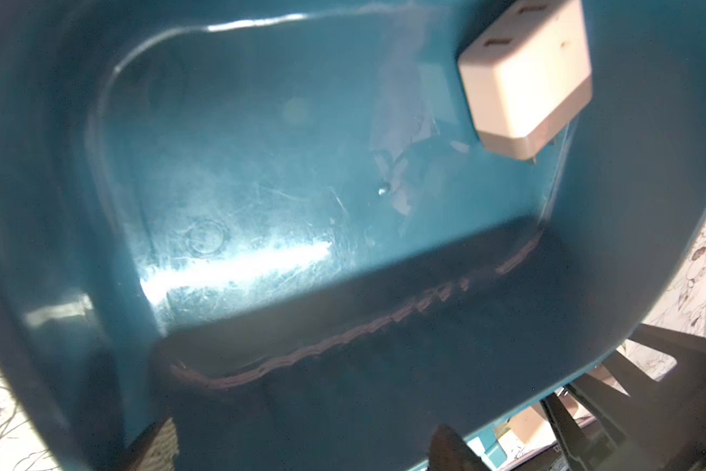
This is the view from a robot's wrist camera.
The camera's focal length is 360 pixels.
**whats the distance gripper tips -> the dark blue tray at 243,243**
7.0 centimetres

